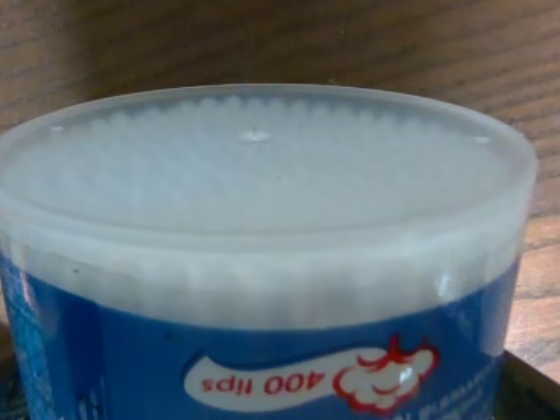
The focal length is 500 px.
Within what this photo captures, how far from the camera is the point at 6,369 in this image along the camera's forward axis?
0.249 feet

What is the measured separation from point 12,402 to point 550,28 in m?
0.120

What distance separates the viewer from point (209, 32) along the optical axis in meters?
0.104

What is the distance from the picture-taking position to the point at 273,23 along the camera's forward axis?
0.338ft

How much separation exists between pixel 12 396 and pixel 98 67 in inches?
2.71

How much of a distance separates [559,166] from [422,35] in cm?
4.5

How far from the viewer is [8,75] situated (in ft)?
0.350

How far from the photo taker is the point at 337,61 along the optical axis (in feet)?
0.349

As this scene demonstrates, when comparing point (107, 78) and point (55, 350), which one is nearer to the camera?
point (55, 350)

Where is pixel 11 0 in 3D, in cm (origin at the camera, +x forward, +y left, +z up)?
(10.0, 5.7, 4.5)

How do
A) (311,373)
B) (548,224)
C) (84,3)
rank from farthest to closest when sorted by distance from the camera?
1. (548,224)
2. (84,3)
3. (311,373)

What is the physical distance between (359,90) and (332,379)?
70 millimetres

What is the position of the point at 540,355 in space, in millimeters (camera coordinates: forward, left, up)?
(139, -71, -40)

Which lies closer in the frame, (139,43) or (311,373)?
(311,373)

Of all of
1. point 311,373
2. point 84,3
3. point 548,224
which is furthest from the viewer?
point 548,224

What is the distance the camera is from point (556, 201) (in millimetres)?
120

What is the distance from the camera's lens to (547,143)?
0.114 metres

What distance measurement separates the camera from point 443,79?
10.8cm

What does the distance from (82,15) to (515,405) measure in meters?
0.106

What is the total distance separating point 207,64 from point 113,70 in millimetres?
21

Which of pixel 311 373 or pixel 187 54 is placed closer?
pixel 311 373

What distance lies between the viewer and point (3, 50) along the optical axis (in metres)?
0.104

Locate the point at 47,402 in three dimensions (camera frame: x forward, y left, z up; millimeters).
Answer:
(64, 31, -26)
